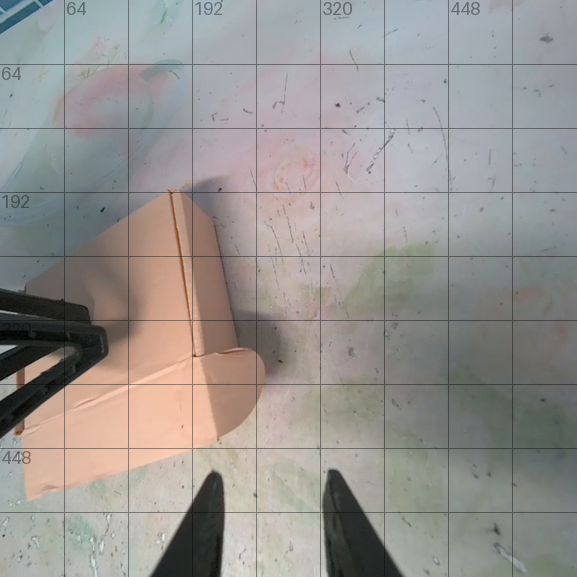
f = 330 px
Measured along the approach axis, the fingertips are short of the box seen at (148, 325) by ninety-seven millimetres.
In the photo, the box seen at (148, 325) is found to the left of the gripper.
